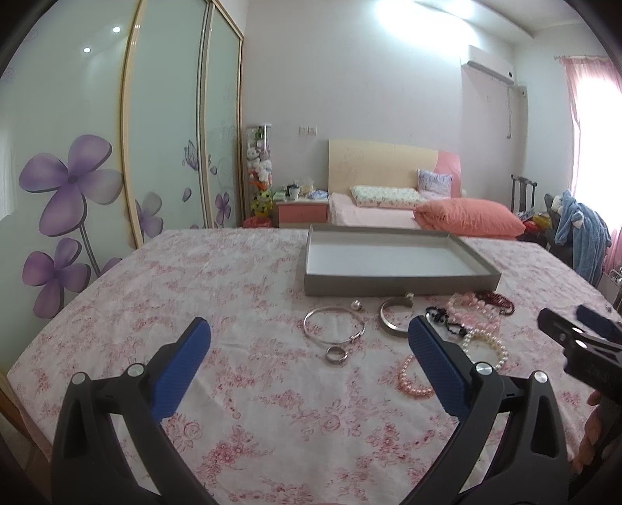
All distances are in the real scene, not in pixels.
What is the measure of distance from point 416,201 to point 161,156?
194.2 centimetres

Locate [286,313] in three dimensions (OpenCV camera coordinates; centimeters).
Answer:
(-3.0, 7.5, 29.3)

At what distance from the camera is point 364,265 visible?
0.41 metres

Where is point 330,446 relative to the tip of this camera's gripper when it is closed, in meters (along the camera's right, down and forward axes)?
(0.016, 0.113, 0.007)

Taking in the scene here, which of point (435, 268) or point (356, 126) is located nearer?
point (435, 268)

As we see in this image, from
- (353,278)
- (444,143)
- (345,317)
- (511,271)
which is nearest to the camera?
(345,317)

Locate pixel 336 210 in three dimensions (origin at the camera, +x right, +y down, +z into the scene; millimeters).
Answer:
(209, -339, 1868)

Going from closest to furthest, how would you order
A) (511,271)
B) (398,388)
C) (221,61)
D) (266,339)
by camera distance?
(398,388)
(266,339)
(511,271)
(221,61)

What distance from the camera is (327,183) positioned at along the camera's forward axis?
2.38 meters

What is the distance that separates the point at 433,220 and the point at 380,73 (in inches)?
67.76

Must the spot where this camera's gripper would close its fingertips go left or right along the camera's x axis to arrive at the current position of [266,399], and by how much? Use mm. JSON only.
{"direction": "left", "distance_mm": 39}

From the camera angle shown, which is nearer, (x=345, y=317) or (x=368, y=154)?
(x=345, y=317)

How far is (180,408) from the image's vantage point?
156mm

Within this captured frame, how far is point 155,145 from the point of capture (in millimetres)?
925

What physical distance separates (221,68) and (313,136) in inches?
45.00

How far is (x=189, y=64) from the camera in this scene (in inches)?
40.05

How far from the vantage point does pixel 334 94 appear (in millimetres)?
2006

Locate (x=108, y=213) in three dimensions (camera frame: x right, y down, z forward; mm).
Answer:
(-744, -146, 638)

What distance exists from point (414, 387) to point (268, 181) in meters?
2.25

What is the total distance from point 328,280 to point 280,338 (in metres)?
0.10

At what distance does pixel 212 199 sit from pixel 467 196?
2738 millimetres

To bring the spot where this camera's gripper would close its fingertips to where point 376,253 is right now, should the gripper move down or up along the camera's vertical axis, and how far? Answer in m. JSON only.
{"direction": "up", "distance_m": 0.036}

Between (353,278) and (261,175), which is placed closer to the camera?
(353,278)

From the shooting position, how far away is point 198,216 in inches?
59.13

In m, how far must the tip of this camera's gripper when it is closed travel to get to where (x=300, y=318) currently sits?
0.16

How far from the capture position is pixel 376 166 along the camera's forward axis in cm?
223.2

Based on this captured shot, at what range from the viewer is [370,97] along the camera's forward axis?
200.6 centimetres
